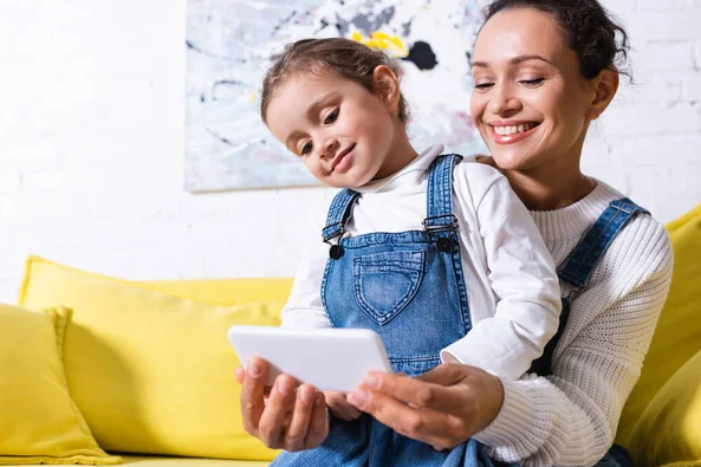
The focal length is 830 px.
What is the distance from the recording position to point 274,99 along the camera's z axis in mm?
1315

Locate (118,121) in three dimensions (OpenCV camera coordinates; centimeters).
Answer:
(-74, -36, 263)

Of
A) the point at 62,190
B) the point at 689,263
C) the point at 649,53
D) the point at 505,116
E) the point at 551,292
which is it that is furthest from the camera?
the point at 62,190

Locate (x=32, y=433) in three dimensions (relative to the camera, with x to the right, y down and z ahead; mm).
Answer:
(-654, 411, 1698)

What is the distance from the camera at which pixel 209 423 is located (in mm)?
1756

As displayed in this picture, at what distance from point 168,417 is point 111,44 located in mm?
1389

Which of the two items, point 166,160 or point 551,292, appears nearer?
point 551,292

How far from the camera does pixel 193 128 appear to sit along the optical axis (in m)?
2.54

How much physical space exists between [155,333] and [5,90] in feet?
4.39

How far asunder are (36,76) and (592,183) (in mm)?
2016

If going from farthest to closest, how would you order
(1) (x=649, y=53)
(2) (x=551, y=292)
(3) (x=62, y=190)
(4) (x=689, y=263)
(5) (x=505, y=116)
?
(3) (x=62, y=190) → (1) (x=649, y=53) → (4) (x=689, y=263) → (5) (x=505, y=116) → (2) (x=551, y=292)

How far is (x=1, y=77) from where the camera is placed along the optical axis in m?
2.74

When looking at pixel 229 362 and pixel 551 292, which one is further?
pixel 229 362

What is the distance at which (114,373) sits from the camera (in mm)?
1829

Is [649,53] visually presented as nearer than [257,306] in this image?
No

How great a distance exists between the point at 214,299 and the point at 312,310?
685 millimetres

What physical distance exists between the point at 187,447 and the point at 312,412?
2.94 ft

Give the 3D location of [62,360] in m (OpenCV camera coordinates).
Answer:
(-0.65, 0.28, 1.85)

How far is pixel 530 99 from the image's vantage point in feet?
4.12

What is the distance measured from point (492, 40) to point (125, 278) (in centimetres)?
163

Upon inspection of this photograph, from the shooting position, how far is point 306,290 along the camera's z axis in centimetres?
132

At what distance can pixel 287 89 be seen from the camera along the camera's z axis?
1.29m

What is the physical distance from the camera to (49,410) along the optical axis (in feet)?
5.70
